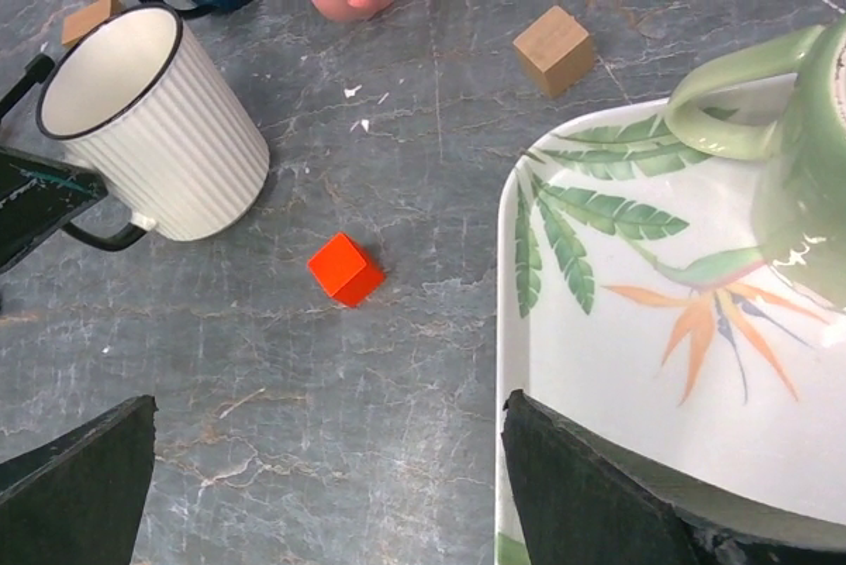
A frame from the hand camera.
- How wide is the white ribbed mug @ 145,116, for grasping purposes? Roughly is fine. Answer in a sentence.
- My estimate is 79mm.
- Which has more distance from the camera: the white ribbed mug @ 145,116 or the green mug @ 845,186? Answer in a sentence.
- The white ribbed mug is more distant.
